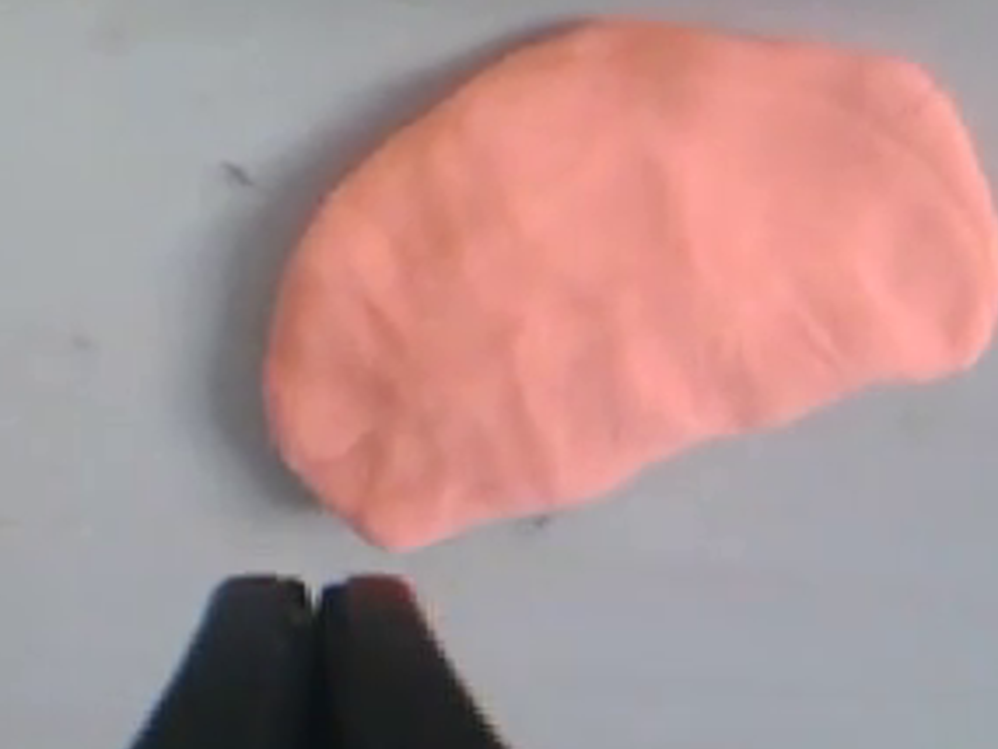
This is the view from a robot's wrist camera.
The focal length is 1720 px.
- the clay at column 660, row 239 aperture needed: 0.04 metres
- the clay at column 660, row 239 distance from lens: 0.17 metres
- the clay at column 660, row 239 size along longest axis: 0.08 metres
